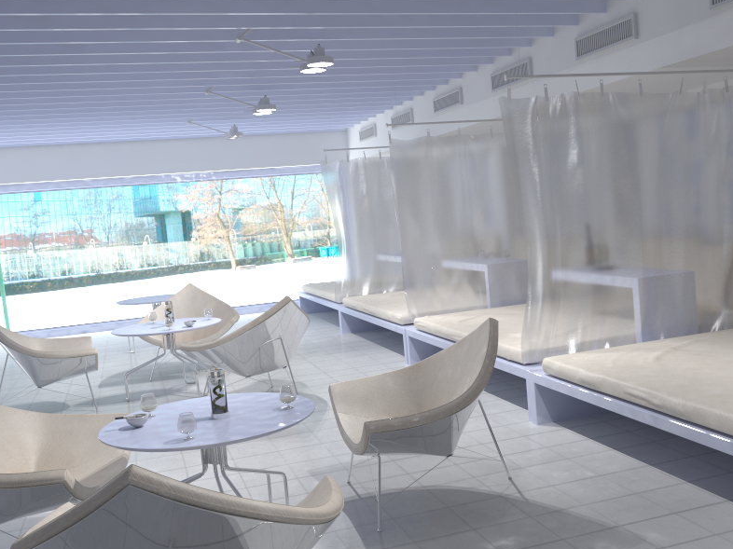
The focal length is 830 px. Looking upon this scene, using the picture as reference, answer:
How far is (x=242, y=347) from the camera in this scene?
5645 millimetres

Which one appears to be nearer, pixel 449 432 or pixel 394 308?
pixel 449 432

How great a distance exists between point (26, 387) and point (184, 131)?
13.6 ft

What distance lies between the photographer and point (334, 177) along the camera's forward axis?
884 cm

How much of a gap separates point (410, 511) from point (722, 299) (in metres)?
2.70

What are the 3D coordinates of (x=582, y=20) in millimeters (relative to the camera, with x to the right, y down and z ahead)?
(1489, -1757, 5616)

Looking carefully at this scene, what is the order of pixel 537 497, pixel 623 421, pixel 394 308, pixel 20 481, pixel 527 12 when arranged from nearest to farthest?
pixel 20 481, pixel 537 497, pixel 623 421, pixel 527 12, pixel 394 308

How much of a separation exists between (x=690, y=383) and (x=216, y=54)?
13.3ft

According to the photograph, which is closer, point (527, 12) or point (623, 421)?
point (623, 421)

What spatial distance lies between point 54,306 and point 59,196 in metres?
1.62

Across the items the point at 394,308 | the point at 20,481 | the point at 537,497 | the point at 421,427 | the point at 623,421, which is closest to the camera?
the point at 20,481

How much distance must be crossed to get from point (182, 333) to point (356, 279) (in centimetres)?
215

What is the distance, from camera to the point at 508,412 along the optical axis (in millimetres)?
5002

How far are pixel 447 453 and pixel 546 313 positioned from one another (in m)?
1.44

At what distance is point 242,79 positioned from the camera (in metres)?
7.13

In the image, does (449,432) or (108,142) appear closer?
(449,432)

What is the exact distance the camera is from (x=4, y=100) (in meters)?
7.27

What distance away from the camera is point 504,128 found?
4.59 m

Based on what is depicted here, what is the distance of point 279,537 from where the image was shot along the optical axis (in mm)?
2105

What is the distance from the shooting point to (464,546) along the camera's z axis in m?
3.11

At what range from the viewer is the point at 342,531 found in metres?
3.38

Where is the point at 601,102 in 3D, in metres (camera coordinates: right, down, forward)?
(1.38, -1.00, 4.77)

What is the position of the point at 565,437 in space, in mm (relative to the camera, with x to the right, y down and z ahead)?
(1062, 870, 4372)
